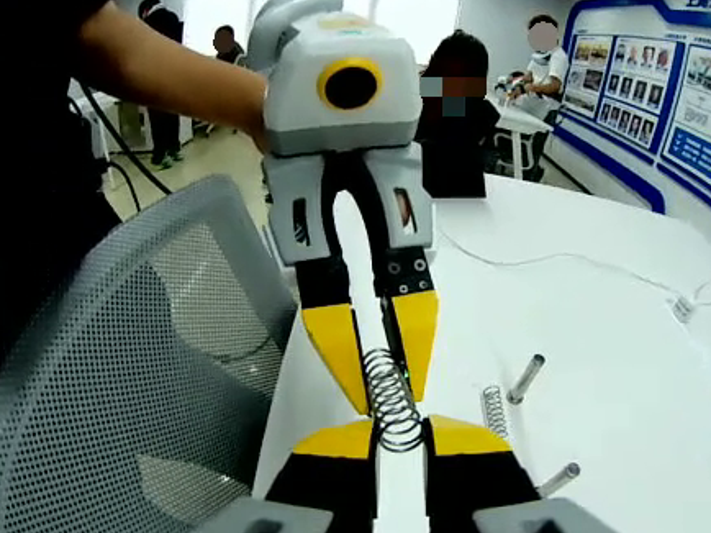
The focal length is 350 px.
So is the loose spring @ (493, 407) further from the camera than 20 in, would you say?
No
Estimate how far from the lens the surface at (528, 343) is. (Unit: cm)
34.2 cm
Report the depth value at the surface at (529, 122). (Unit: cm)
187.2 cm
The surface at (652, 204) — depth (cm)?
203.6 cm
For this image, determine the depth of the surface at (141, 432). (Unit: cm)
20.0 cm
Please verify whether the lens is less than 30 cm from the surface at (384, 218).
Yes
